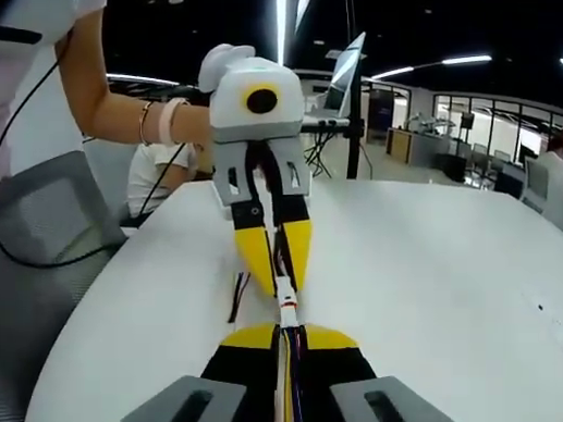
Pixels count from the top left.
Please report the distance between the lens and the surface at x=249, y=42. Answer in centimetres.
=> Around 383.4 cm.
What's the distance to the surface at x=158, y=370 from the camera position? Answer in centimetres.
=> It's about 13.0 cm away.
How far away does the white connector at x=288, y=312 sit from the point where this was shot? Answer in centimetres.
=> Close to 12.8 cm.
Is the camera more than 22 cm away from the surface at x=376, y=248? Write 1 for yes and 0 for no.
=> 1
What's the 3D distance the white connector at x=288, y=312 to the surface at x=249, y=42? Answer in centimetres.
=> approx 520.6 cm
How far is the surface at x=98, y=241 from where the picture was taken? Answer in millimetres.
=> 263 mm.
